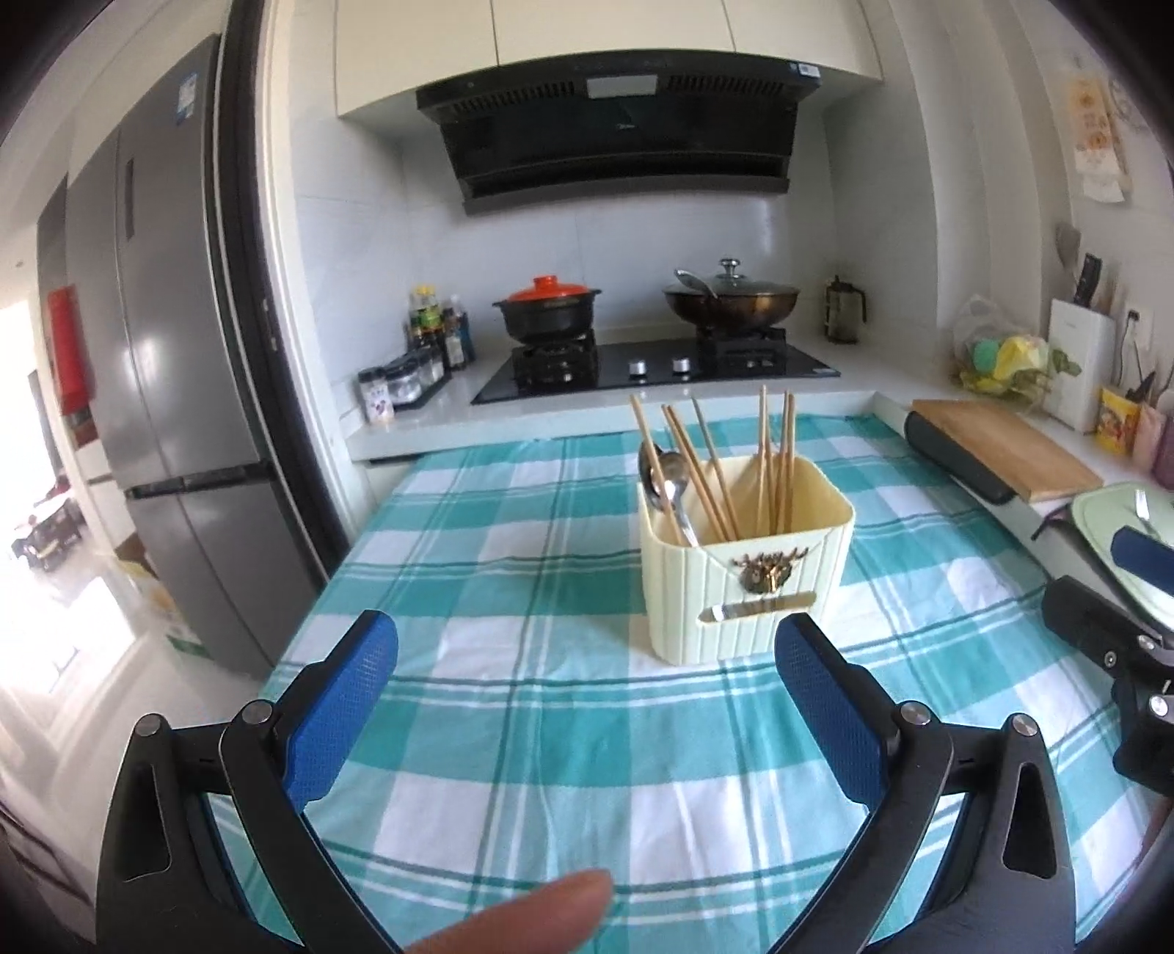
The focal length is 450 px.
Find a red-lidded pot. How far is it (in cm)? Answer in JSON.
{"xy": [544, 312], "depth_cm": 90.8}
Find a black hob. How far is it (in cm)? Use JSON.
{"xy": [572, 365], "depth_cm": 96.8}
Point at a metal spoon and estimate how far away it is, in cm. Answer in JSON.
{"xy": [674, 468], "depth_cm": 38.3}
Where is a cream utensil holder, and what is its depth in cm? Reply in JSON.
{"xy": [703, 617], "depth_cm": 32.0}
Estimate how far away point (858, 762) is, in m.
0.062
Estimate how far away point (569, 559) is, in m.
0.494
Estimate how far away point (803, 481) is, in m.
0.368
